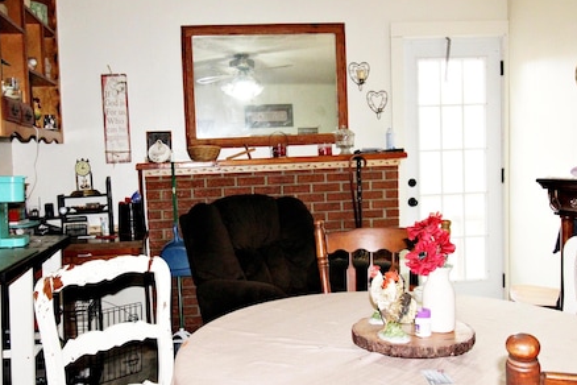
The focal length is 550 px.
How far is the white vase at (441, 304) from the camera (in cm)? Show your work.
Edge pixels: (438, 267), (439, 333)
True size ≈ 16.1 cm
Size in the image = sqrt((439 - 438)^2 + (333 - 267)^2) = 66 px
Distance = focal length * true size / size in the image = 550 * 16.1 / 66 = 134.2 cm
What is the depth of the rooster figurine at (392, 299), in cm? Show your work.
Edge pixels: (377, 265), (397, 343)
True size ≈ 19.9 cm
Size in the image = sqrt((397 - 377)^2 + (343 - 265)^2) = 81 px
Distance = focal length * true size / size in the image = 550 * 19.9 / 81 = 135.1 cm
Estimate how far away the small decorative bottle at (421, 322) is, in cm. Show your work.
Edge pixels: (422, 307), (423, 338)
True size ≈ 7.4 cm
Size in the image = sqrt((423 - 422)^2 + (338 - 307)^2) = 31 px
Distance = focal length * true size / size in the image = 550 * 7.4 / 31 = 131.3 cm
